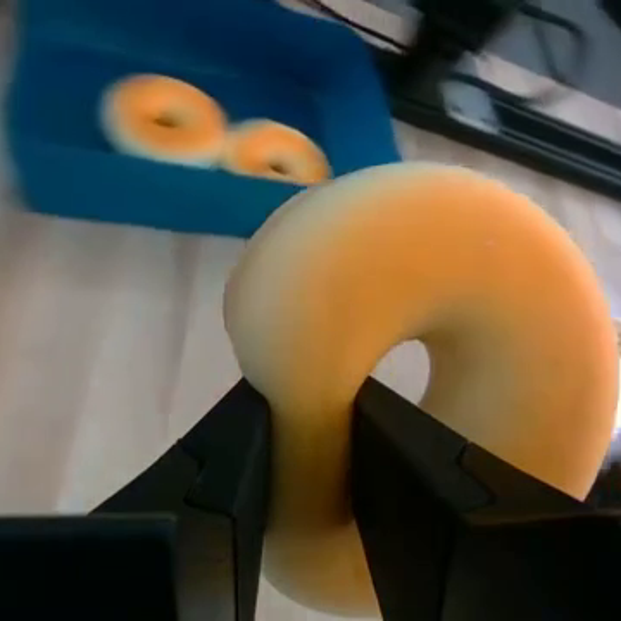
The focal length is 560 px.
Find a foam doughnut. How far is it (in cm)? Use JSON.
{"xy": [164, 121], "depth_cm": 37.7}
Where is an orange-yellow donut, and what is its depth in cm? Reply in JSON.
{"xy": [271, 152], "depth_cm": 40.0}
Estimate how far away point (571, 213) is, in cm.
55.3
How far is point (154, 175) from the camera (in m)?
0.318
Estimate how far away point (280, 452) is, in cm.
9.0
